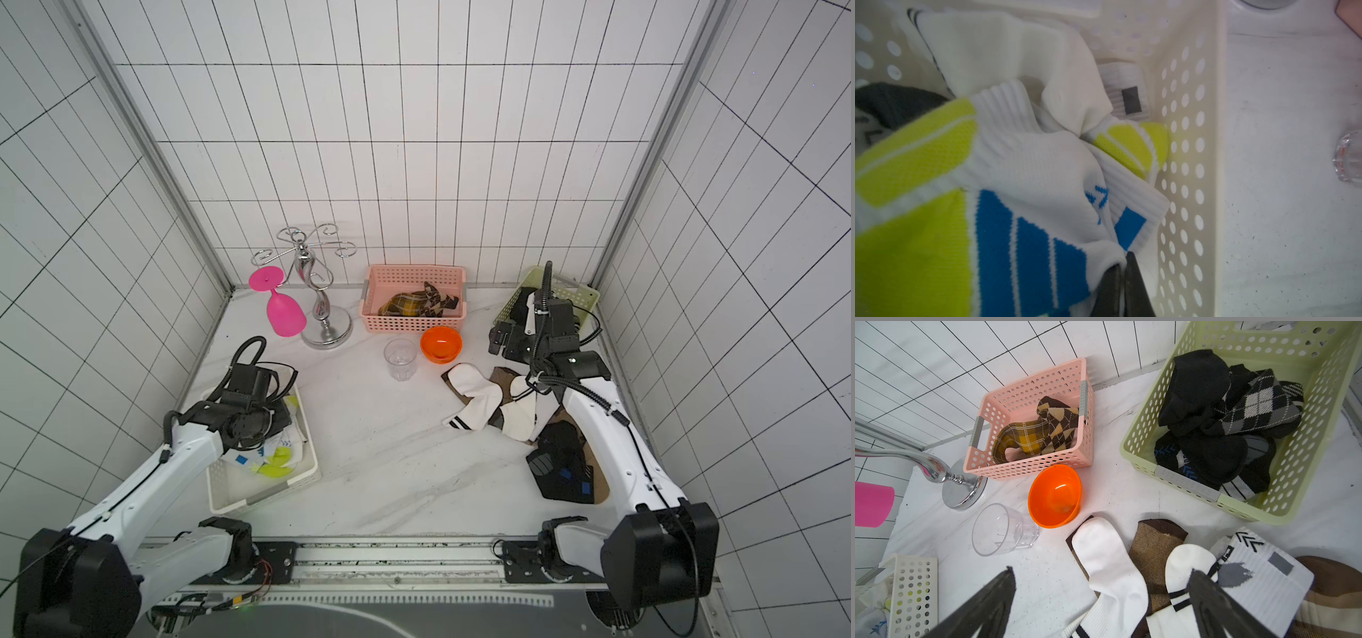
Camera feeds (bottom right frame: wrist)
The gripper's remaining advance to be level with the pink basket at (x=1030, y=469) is twenty-nine centimetres.
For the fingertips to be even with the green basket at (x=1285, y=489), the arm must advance twelve centimetres.
